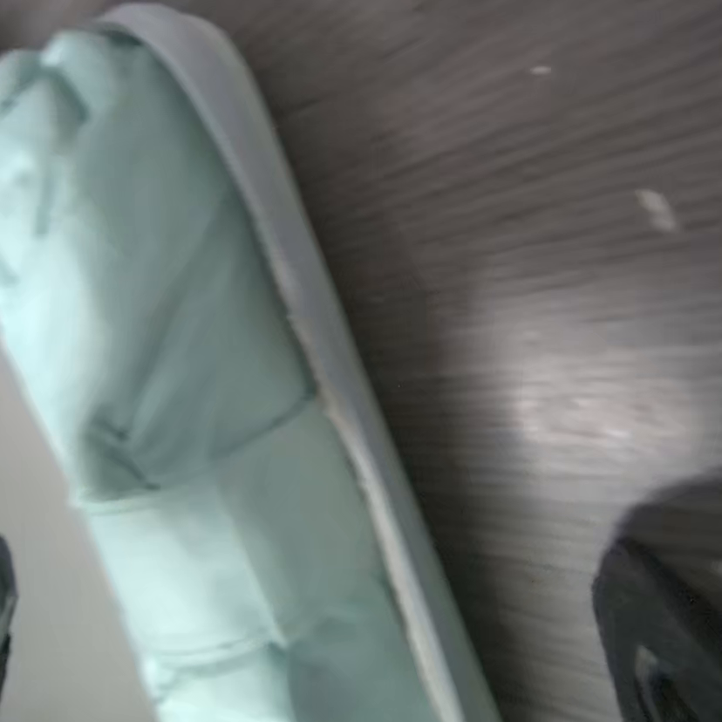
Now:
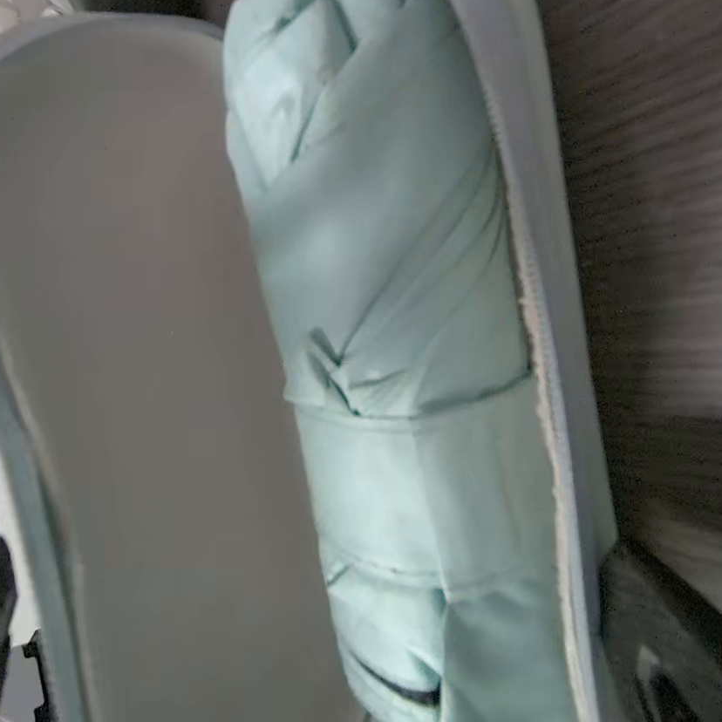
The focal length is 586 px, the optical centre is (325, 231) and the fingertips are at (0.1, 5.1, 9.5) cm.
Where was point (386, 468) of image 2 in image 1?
[194, 534]
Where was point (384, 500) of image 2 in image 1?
[200, 570]
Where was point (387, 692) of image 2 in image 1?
out of view
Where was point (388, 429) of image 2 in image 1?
[189, 491]
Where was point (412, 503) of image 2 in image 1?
[229, 559]
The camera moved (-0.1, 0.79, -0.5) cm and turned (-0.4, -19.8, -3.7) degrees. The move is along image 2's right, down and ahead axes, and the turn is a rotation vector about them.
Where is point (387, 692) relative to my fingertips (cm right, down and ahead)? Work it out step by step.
Same point in image 1: out of view, so can't triangulate
Depth ~ 10.0 cm
Right of the camera ~ 1.1 cm
Down from the camera ~ 7.3 cm
From the fingertips = (right, down, depth) - fingertips = (1.1, 7.3, 10.0) - (0.1, 5.1, 9.5) = (1.0, 2.2, 0.5) cm
Is that point where the fingertips would close? no
